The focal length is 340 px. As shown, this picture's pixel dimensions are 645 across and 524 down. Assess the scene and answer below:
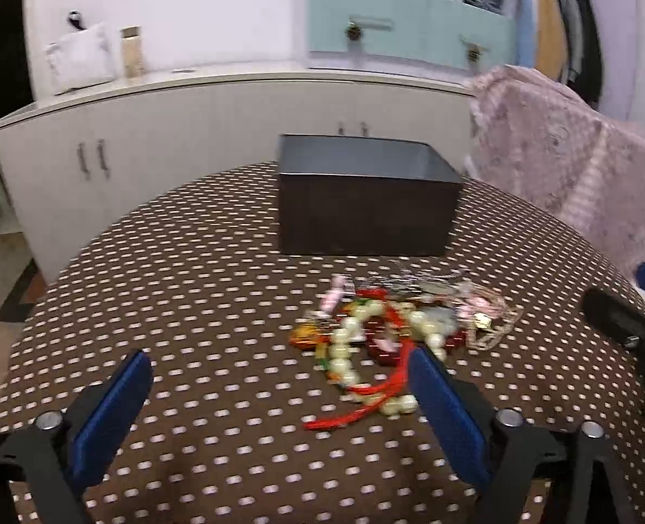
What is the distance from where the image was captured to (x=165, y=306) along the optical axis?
0.201m

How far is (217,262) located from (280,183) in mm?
76

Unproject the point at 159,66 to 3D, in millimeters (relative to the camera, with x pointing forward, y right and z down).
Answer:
(1012, -593, -745)

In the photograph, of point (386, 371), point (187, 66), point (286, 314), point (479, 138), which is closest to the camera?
point (386, 371)

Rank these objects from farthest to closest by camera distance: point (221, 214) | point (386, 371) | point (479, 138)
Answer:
point (479, 138) > point (221, 214) > point (386, 371)

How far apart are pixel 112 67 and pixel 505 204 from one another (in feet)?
4.341

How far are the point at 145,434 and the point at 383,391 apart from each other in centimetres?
12.0

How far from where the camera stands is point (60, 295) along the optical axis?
0.195 metres

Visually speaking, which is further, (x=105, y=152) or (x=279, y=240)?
(x=105, y=152)

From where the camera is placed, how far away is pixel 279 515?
11.2 centimetres

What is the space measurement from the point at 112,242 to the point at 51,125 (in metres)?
0.800

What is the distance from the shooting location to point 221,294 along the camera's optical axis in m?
0.216

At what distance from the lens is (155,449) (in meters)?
0.127

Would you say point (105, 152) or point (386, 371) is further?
point (105, 152)

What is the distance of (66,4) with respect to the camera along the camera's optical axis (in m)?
0.722

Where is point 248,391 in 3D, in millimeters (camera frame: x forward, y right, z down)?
(161, -37, 66)

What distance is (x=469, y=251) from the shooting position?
27.6cm

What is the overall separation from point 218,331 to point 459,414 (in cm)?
14.9

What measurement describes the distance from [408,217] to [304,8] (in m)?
0.869

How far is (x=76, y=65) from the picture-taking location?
2.679 feet

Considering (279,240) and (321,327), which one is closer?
(321,327)

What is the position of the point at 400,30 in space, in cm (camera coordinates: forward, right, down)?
(80.1, 25.0, -66.5)

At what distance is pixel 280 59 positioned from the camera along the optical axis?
43.63 inches
